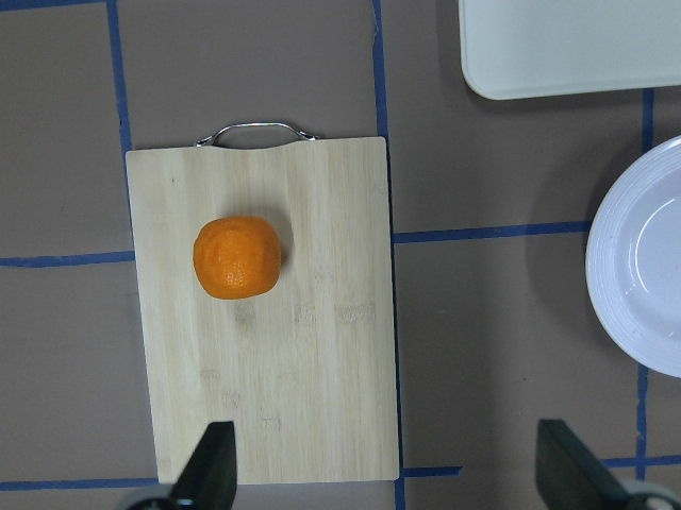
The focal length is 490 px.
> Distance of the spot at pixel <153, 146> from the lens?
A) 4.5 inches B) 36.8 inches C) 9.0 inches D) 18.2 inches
D
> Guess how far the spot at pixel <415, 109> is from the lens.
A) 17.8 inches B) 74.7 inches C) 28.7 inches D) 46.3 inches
A
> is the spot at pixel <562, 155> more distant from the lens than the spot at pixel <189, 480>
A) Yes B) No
A
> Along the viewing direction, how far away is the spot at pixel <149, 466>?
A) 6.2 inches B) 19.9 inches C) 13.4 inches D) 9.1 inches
B
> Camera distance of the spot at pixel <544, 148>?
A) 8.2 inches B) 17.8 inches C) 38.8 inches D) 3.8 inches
B
